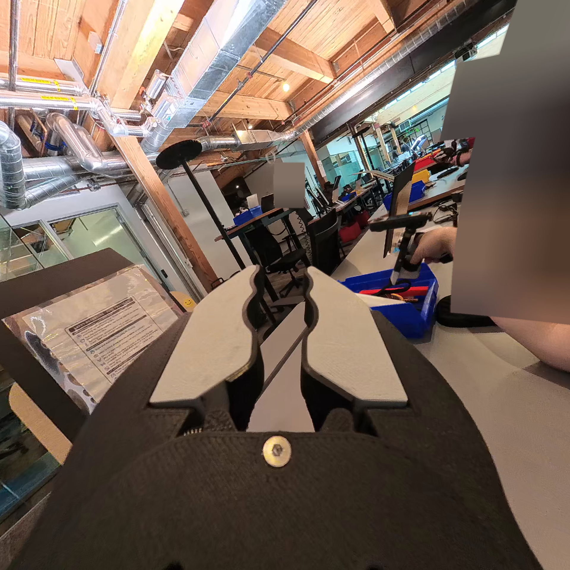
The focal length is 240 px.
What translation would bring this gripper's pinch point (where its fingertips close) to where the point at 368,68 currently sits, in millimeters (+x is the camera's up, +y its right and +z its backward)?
(4325, 1667, -4642)

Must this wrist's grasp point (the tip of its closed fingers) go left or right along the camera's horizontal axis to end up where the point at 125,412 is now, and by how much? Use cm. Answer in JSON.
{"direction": "left", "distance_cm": 3.9}

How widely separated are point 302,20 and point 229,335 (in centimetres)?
532.1

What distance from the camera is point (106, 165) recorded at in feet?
9.073

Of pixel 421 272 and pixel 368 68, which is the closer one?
pixel 421 272

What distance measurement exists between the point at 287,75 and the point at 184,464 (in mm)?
6326

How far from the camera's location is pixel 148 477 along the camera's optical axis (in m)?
0.045

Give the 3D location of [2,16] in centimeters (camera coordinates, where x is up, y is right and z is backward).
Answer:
(215.4, -226.3, -191.6)

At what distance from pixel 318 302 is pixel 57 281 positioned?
0.640 m

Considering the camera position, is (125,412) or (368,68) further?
(368,68)

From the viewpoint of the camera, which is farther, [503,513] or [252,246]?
[252,246]

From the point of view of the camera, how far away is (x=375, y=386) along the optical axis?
6.7cm

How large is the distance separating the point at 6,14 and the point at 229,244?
2500 mm

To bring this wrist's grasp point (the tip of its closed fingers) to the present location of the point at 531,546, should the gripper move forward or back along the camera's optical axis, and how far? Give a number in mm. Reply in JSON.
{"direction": "forward", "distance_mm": 86}

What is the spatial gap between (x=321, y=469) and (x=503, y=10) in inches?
278.63

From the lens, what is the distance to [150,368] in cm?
7.1

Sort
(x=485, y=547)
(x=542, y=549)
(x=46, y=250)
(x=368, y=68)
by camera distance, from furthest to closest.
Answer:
(x=368, y=68)
(x=46, y=250)
(x=542, y=549)
(x=485, y=547)

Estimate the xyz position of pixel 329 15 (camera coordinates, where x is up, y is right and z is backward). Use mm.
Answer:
(4237, 707, -3760)

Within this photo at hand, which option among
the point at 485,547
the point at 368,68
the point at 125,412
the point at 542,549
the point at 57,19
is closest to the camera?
the point at 485,547

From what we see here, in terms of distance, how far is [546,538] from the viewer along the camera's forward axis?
0.230 metres

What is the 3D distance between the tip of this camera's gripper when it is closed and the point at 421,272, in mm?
645

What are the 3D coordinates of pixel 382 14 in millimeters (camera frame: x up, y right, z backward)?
(4159, 1498, -3684)

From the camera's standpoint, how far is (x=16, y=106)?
6.512 ft

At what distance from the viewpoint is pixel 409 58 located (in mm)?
4674

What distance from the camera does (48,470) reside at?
2150 millimetres

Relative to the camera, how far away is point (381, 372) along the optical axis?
7.1 centimetres

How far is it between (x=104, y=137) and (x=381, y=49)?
5.103 meters
